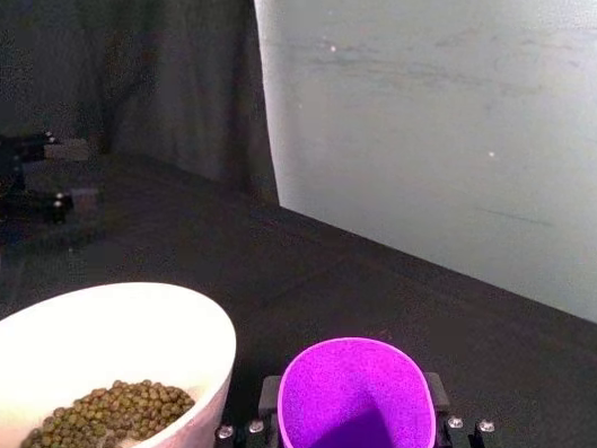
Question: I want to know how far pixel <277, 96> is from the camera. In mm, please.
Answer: 945 millimeters

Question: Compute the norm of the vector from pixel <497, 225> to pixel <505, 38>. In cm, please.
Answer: 27.0 centimeters

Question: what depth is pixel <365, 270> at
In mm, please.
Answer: 423 millimeters

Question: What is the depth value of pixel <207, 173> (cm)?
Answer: 93.9 centimeters

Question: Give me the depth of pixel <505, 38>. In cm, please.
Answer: 58.9 centimeters

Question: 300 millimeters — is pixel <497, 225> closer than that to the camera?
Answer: no

